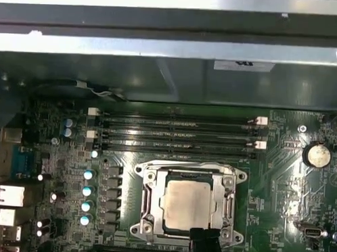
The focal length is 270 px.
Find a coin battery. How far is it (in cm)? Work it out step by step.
Position in the image: (319, 155)
Endpoints: (302, 154), (331, 154)
Span in pixels = 331 − 302 = 29 px
Physical span ≈ 2.4 cm
Depth = focal length × physical span ÷ span in pixels = 270 × 2.4 ÷ 29 = 22.3 cm
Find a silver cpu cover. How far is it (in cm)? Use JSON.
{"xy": [149, 198], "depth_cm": 24.1}
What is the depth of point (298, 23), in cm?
9.7
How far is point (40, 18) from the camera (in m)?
0.102
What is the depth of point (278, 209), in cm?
24.0
